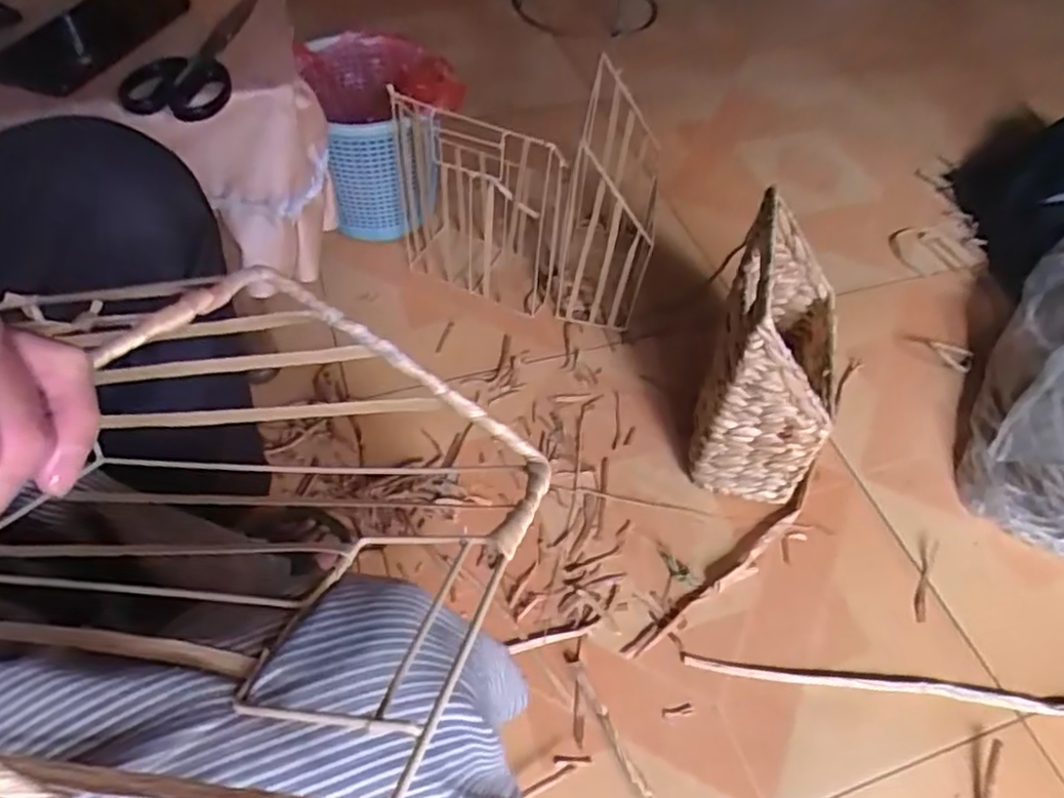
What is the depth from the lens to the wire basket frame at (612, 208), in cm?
95.9
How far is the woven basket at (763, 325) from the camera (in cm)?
78.9
